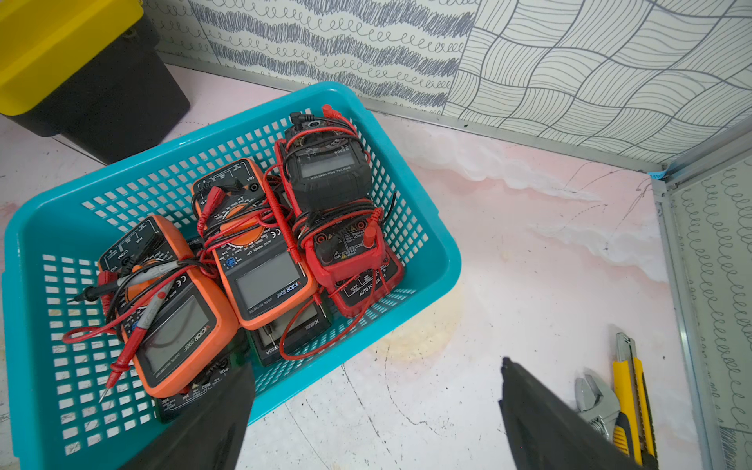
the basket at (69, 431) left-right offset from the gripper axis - 9.1 in left
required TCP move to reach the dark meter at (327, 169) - 1.6 in left, 1.3 in up and 6.1 in forward
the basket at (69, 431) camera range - 7.8 in
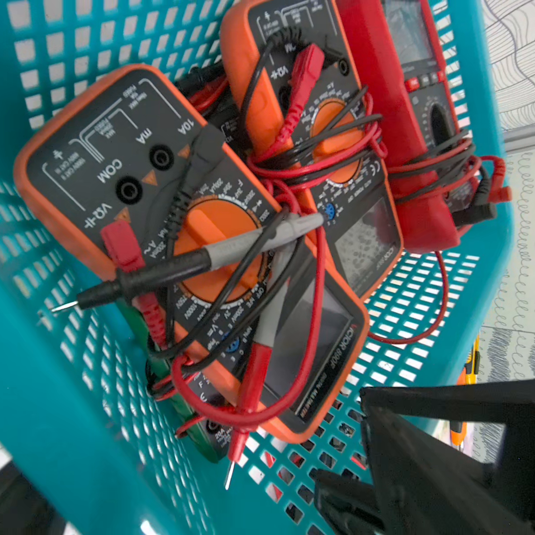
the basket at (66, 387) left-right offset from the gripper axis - 1.5 in left
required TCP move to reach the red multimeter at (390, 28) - 4.1 in right, 4.9 in up and 6.6 in forward
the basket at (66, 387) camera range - 2.8 in
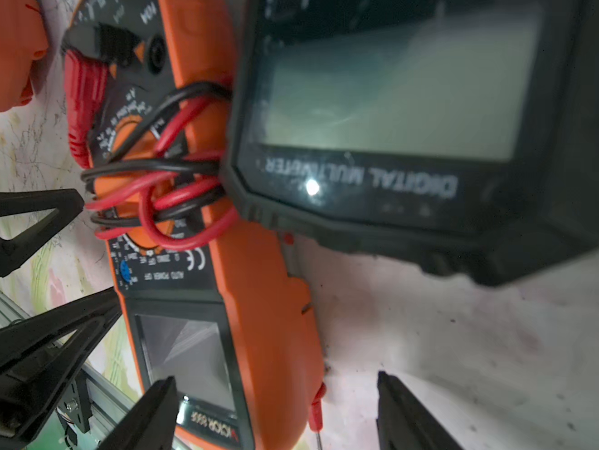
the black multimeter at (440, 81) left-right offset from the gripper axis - 0.9 in right
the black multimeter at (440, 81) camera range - 1.7 in
